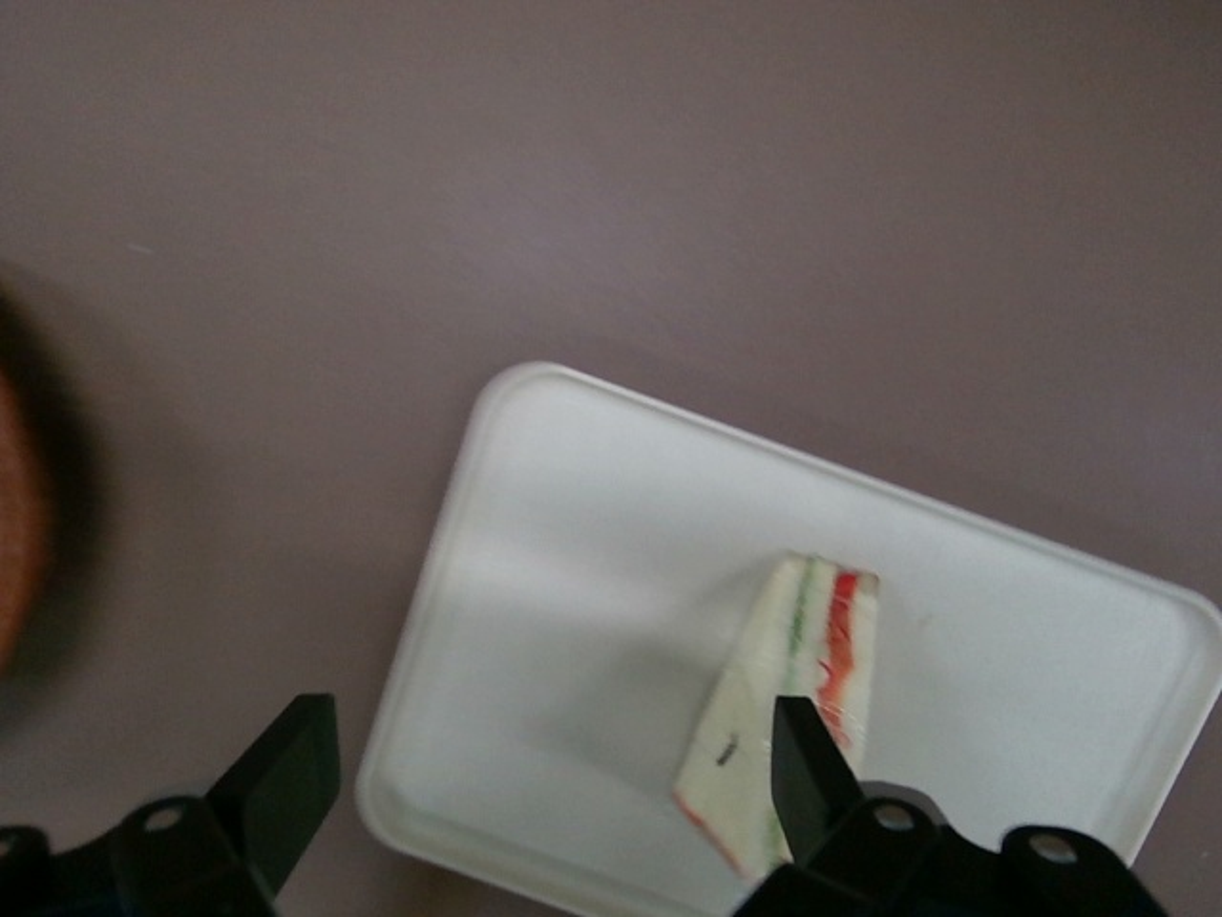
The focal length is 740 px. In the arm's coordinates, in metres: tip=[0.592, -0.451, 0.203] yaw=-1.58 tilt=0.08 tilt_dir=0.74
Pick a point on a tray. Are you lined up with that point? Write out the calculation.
Tray: at (573, 537)
Going straight down, the gripper lands at: (612, 533)
Error right in the picture ≈ -0.019 m
Error up in the picture ≈ -0.001 m
Picture right, in the arm's axes = (cos(yaw), sin(yaw)) = (cos(-1.58), sin(-1.58)) = (-0.009, -1.000)
Picture up, in the arm's axes = (-sin(yaw), cos(yaw)) = (1.000, -0.009)
Move = error right * picture right + error up * picture up = -0.019 * (-0.009, -1.000) + (-0.001) * (1.000, -0.009) = (-0.001, 0.019) m
Goal = tip + move = (0.592, -0.451) + (-0.001, 0.019) = (0.591, -0.432) m
Distance to move = sqrt((-0.001)^2 + 0.019^2) = 0.019 m
Lined up (within 0.02 m)? 0.019 < 0.02, so yes
